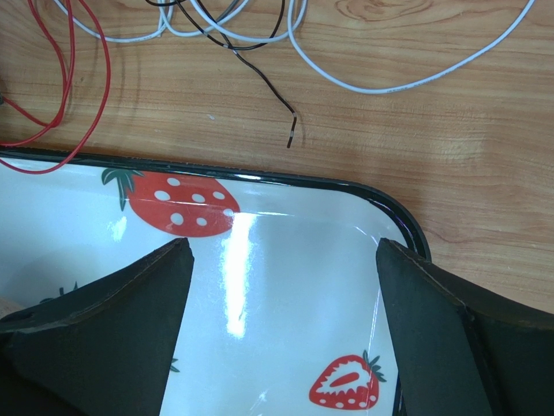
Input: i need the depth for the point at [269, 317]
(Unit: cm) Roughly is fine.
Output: 20 cm.
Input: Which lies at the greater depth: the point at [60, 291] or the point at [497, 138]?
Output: The point at [60, 291].
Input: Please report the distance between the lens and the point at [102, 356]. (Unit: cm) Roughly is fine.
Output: 8 cm.
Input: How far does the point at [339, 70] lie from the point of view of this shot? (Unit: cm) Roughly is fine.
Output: 19 cm.
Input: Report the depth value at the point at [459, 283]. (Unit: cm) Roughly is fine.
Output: 9 cm.
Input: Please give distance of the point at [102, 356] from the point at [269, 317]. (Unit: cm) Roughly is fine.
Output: 13 cm.
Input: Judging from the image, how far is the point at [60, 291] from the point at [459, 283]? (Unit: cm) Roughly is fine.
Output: 23 cm.
